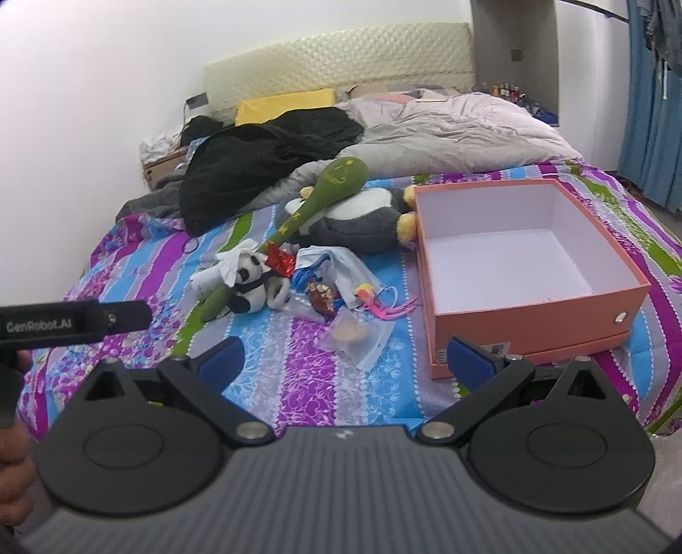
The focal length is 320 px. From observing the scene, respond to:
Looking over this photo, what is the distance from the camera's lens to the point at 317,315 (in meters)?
0.51

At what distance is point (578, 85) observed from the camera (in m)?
1.38

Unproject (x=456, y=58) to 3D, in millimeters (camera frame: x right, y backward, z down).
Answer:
(740, -1713, -1375)

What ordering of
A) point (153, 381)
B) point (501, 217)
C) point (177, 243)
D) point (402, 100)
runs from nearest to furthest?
point (153, 381) < point (501, 217) < point (177, 243) < point (402, 100)

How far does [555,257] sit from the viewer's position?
0.52m

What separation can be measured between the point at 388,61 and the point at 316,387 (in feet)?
6.62

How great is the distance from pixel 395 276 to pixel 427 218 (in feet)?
0.47

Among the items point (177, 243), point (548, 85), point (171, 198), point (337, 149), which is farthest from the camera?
point (548, 85)

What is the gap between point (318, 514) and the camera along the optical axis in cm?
3.6

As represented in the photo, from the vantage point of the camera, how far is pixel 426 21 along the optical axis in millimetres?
1614

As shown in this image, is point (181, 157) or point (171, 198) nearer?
point (171, 198)

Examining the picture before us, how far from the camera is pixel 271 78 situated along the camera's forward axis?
5.891 ft

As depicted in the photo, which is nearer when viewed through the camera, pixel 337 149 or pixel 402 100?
pixel 337 149

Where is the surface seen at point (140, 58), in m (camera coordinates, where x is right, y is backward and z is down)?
(-1.451, -1.515, -1.438)

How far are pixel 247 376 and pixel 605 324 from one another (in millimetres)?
517

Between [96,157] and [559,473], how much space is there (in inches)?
79.30

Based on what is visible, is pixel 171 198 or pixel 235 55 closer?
pixel 171 198

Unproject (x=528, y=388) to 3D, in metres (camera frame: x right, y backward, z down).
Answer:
(0.052, -0.075, 0.036)

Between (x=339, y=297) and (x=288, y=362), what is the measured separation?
14.7 centimetres

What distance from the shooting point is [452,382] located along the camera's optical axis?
38.0 centimetres

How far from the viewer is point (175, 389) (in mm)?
67

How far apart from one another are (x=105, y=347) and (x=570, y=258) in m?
0.98

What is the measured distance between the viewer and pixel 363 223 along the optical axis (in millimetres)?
573
